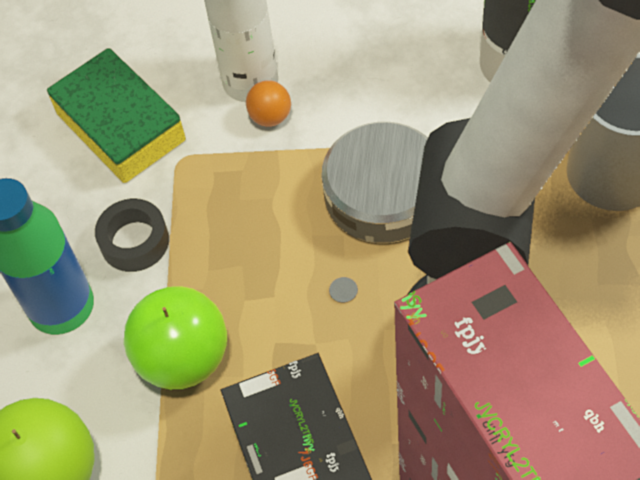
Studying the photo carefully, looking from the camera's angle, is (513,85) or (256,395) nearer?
(513,85)

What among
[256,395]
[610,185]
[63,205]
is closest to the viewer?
[256,395]

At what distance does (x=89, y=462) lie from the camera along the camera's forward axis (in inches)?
28.63

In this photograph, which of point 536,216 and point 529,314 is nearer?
point 529,314

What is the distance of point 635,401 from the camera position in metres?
0.761

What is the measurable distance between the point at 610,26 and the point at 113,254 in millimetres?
446

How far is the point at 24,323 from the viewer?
2.696 feet

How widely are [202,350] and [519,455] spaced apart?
1.098 ft

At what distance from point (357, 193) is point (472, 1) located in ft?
0.734

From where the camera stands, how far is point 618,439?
448 mm

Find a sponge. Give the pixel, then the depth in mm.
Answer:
(117, 114), 870 mm

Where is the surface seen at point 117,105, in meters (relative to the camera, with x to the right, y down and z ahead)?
(-0.148, -0.099, 0.874)

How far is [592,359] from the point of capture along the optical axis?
1.525 ft

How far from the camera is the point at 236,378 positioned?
31.03 inches

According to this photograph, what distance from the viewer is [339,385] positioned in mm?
781

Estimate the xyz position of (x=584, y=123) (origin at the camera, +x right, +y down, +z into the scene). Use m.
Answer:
(0.120, -0.053, 0.539)

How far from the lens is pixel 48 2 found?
972 millimetres

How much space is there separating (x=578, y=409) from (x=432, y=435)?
3.77 inches
